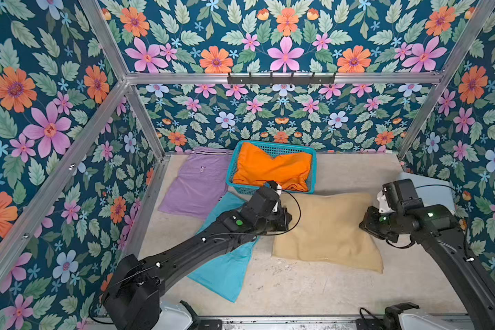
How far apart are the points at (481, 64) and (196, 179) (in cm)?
110.5
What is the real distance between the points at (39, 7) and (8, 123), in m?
0.31
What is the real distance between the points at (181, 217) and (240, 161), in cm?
33.8
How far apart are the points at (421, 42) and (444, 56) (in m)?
0.11
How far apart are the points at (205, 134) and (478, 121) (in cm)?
104.5
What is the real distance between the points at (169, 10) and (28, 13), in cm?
34.7
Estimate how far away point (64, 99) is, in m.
0.70
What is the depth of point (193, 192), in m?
1.07
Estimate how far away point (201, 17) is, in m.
0.80
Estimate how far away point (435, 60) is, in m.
0.92
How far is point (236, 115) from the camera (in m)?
1.11
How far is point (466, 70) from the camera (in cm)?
86.4
